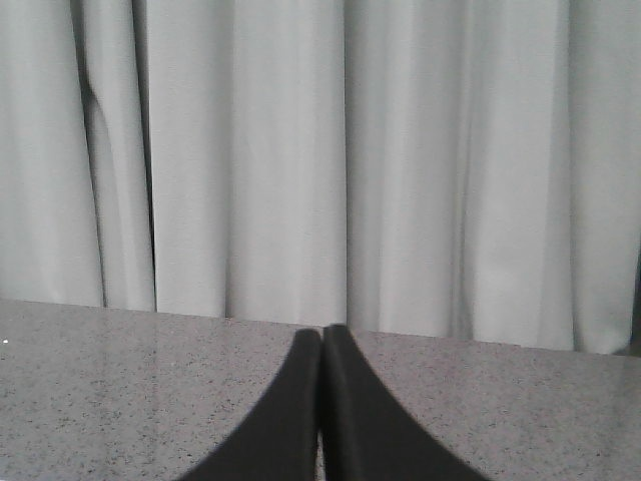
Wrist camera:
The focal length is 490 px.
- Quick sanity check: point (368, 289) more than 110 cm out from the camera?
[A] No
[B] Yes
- A
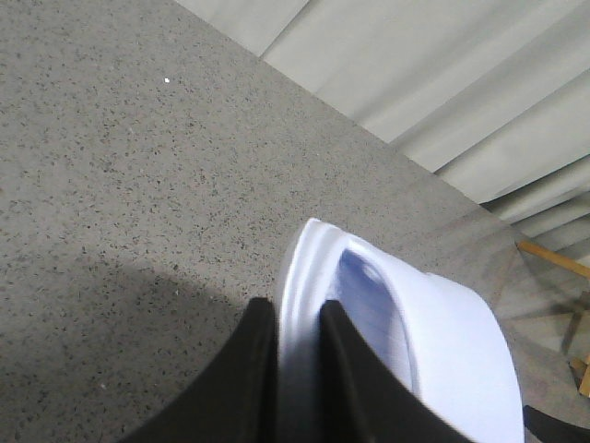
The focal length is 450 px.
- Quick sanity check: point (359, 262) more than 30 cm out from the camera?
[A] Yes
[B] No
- B
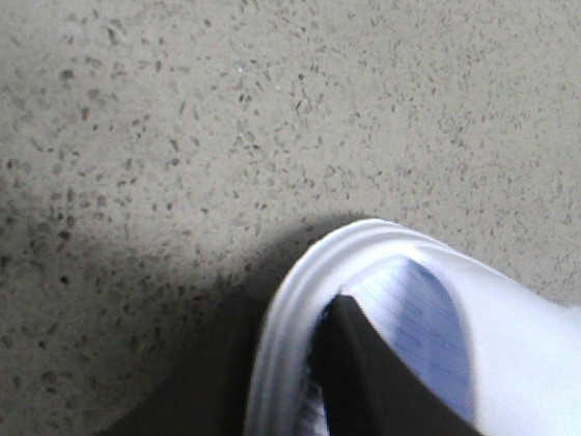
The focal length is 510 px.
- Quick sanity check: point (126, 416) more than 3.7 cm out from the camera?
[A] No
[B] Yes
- B
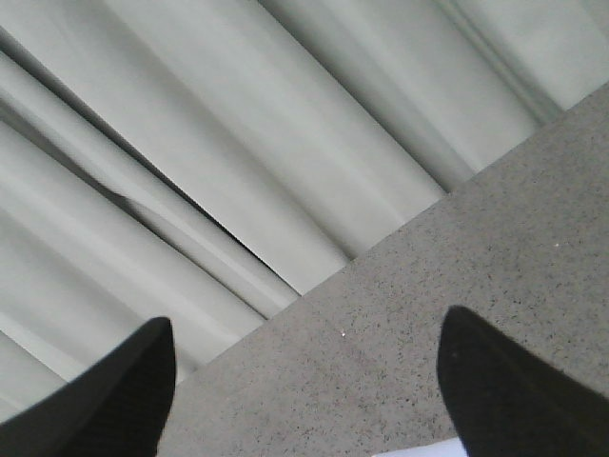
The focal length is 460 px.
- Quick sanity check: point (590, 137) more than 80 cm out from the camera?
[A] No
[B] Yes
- A
